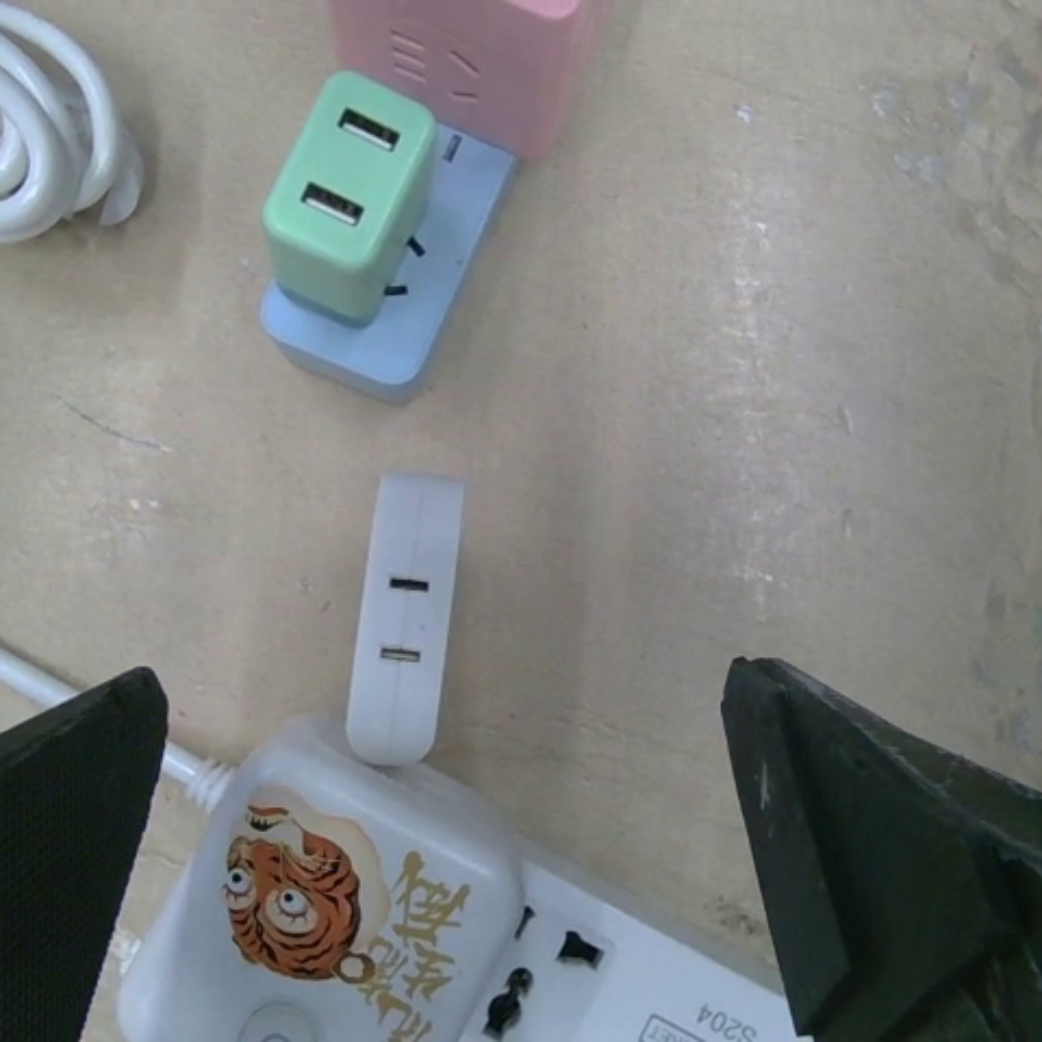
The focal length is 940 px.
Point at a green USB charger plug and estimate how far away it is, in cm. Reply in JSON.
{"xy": [350, 194], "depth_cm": 19.1}
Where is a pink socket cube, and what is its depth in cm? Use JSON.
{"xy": [478, 55], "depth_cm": 20.5}
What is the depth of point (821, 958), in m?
0.108
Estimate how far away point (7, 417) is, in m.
0.252
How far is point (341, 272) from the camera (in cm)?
19.3
